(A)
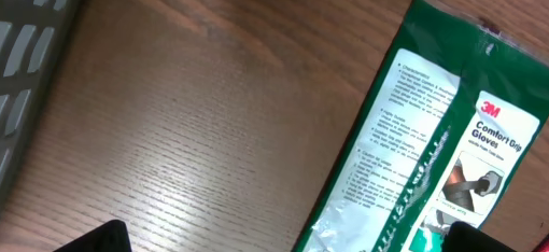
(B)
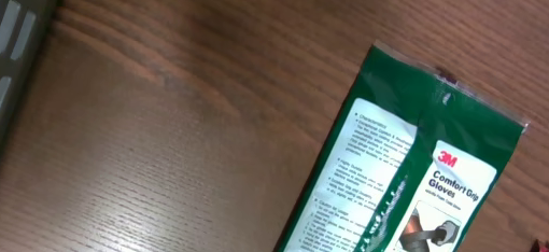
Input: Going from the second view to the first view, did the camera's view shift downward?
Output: Yes.
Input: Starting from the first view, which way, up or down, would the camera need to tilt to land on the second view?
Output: Up.
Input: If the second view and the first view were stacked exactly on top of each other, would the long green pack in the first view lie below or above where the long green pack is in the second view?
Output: Above.
